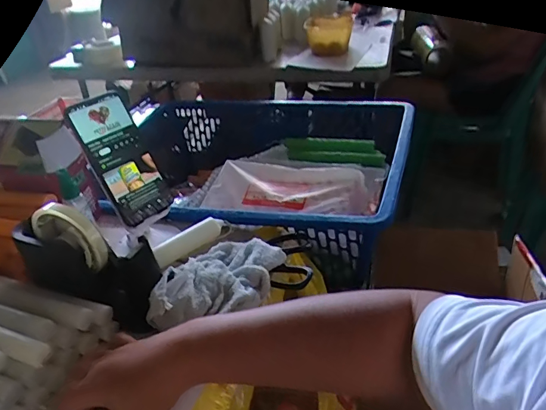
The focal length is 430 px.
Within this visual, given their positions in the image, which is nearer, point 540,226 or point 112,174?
point 112,174

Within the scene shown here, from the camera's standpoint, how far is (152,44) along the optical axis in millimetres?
1457

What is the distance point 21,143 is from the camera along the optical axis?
636 mm

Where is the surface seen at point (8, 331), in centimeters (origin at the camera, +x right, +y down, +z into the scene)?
(-26.4, 12.6, 43.3)

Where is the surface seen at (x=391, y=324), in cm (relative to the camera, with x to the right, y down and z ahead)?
(9.9, 9.9, 36.0)

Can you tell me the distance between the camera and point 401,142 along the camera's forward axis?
0.700 metres

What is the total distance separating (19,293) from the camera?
490 millimetres

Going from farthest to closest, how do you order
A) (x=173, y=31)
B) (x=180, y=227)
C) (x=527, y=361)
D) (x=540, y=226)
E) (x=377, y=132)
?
(x=173, y=31) → (x=540, y=226) → (x=377, y=132) → (x=180, y=227) → (x=527, y=361)

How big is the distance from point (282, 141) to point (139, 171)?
1.280 feet

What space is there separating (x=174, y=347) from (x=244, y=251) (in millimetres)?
212

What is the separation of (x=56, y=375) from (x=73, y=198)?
8.85 inches

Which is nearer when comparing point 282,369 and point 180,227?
point 282,369

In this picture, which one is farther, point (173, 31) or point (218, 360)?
point (173, 31)

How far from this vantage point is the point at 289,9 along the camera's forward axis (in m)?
1.615

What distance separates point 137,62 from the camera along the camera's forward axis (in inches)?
61.70

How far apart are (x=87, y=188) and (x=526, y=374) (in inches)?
24.36

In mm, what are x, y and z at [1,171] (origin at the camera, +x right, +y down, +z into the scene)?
(-394, -49, 631)

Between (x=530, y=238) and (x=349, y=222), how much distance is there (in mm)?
974

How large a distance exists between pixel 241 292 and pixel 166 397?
0.158m

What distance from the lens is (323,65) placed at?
50.39 inches

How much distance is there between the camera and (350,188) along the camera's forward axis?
2.394 feet

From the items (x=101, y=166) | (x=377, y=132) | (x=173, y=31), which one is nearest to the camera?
(x=101, y=166)

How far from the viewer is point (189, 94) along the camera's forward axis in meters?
2.641
